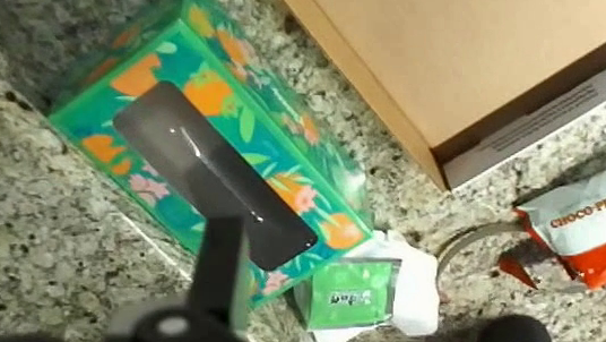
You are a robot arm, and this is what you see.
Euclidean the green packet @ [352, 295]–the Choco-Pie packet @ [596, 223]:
21.8 cm
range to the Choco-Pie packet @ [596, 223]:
69.4 cm
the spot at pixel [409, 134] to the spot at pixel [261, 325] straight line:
19.8 cm
